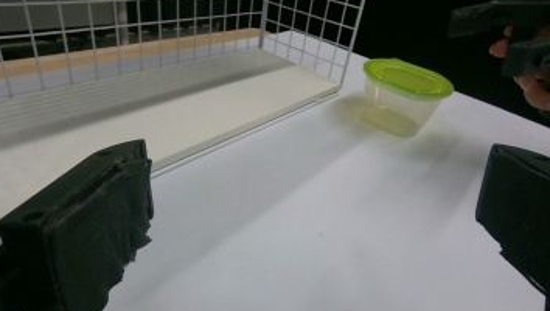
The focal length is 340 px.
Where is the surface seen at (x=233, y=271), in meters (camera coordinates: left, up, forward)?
(0.025, -0.072, 0.213)

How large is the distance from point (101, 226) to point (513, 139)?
1.674 feet

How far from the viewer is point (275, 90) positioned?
1.343 ft

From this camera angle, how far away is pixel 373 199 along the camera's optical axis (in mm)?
290

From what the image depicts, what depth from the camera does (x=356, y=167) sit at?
0.326m

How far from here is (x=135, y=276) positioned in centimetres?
20.0

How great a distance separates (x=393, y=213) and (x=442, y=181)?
8.6cm

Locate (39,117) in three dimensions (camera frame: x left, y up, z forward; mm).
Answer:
(200, 32, 288)

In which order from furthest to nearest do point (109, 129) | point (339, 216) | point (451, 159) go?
point (451, 159)
point (109, 129)
point (339, 216)

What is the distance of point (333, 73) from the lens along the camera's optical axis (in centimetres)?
51.7

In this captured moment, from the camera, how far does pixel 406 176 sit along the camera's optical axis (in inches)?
12.83

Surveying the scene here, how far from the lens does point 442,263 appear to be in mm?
242

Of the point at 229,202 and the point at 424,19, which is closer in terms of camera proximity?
the point at 229,202

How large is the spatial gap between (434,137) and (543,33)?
0.152 meters

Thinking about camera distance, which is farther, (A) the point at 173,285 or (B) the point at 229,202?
(B) the point at 229,202

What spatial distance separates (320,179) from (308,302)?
0.397 ft

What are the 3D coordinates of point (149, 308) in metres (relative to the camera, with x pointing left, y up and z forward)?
(0.068, -0.083, 0.186)

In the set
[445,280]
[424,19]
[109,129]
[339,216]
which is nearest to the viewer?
[445,280]

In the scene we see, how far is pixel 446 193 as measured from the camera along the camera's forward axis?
1.029 ft

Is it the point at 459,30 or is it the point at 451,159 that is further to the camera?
the point at 451,159

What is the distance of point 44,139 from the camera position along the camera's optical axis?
0.265 metres

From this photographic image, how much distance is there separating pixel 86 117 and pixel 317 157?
8.40 inches

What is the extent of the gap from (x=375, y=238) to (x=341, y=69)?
353mm
